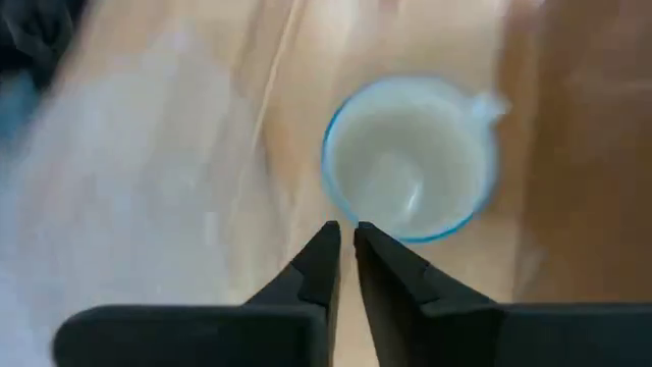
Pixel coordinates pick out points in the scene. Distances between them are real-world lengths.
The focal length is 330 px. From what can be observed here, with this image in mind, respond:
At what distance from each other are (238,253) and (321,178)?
79mm

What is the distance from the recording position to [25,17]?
0.256 meters

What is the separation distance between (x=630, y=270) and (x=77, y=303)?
1.249 feet

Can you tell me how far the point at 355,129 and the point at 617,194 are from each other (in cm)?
18.7

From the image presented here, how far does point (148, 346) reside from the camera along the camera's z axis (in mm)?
34

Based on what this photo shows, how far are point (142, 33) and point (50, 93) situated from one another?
0.085 meters

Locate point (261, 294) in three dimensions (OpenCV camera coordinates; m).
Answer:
(-0.012, 0.020, 0.062)

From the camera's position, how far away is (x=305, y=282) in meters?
0.066

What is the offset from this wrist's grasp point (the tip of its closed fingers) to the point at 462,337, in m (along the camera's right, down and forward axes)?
(0.008, 0.002, -0.065)

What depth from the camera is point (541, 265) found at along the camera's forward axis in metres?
0.226

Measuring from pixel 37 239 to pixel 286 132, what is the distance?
0.199m

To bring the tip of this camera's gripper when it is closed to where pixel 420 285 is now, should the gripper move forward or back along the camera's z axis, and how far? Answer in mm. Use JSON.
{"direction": "back", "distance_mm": 44}

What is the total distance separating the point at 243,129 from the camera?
0.813 ft

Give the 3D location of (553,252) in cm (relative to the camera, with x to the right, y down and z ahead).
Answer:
(15.8, 4.7, 22.7)

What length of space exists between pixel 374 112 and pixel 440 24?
86 mm

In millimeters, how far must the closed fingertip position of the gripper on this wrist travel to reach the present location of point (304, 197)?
133

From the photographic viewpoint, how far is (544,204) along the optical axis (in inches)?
9.09

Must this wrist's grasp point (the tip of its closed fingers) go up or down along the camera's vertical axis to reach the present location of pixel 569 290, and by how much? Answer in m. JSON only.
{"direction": "down", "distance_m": 0.053}

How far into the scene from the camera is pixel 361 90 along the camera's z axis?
0.248 metres

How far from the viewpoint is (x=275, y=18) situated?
10.17 inches

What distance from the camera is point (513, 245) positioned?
0.229 meters

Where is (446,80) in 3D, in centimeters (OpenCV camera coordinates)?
(9.0, -7.8, 24.5)
